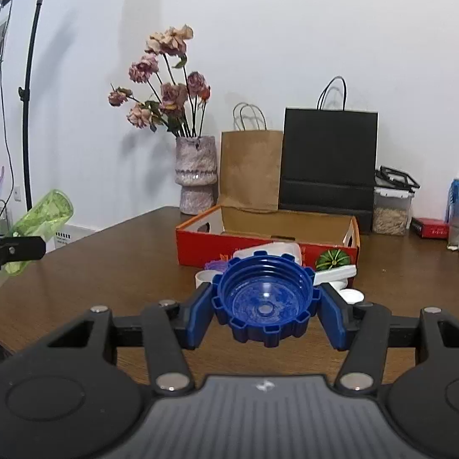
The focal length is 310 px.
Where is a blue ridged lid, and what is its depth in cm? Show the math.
Pixel: (266, 296)
Endpoints: (214, 291), (316, 305)
Size in pixels = sqrt((316 - 214)^2 + (305 - 291)^2) = 103 px
Actual size ≈ 4.3 cm
Distance from the camera = focal length * actual size / size in pixels = 310 * 4.3 / 103 = 12.9 cm
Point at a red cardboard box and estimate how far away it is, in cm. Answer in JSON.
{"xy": [213, 235], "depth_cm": 54.2}
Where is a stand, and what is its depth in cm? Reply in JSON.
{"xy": [28, 76], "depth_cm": 77.5}
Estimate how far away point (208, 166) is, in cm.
92.5
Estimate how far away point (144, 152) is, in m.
1.084
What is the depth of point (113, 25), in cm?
100.4
